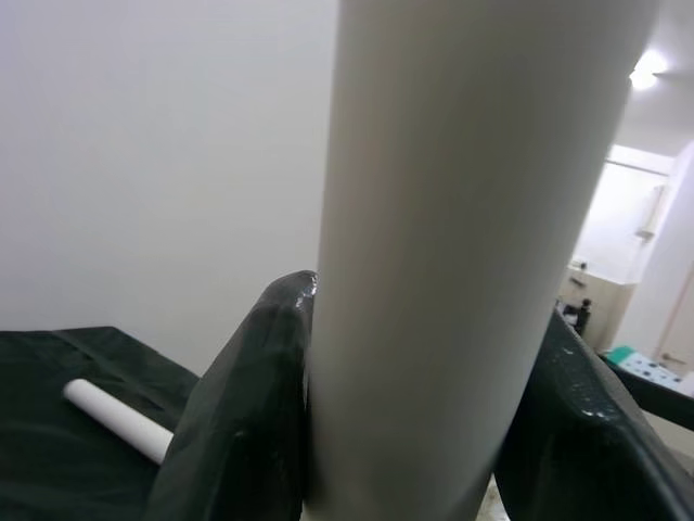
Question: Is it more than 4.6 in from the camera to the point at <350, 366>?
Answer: nope

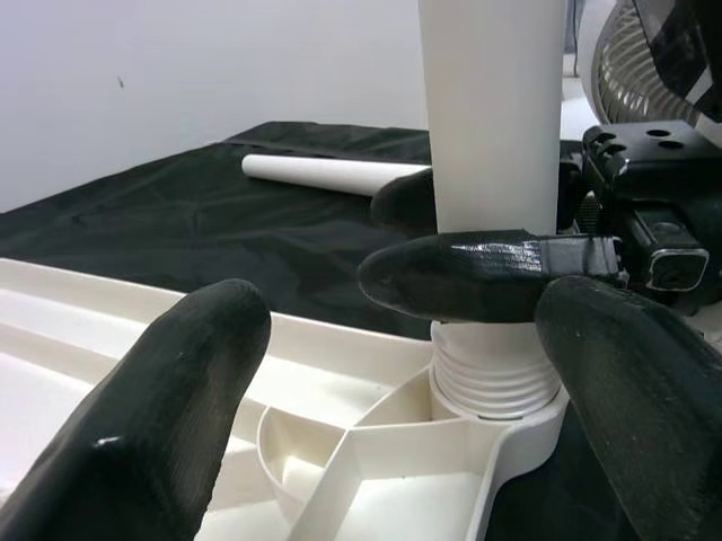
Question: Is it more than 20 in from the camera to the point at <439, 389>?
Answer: nope

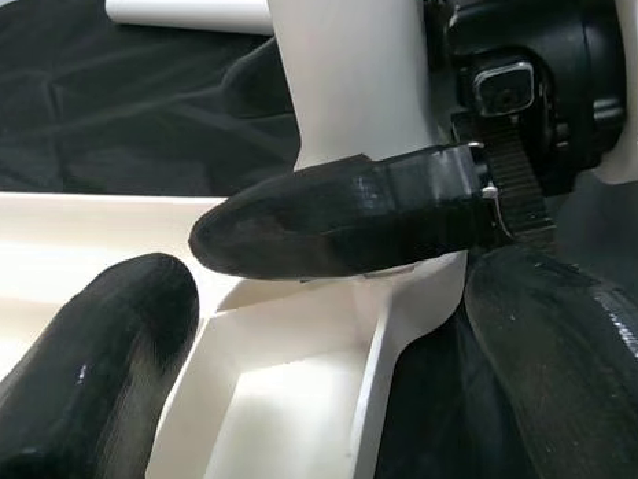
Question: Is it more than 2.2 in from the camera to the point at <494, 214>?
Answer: yep

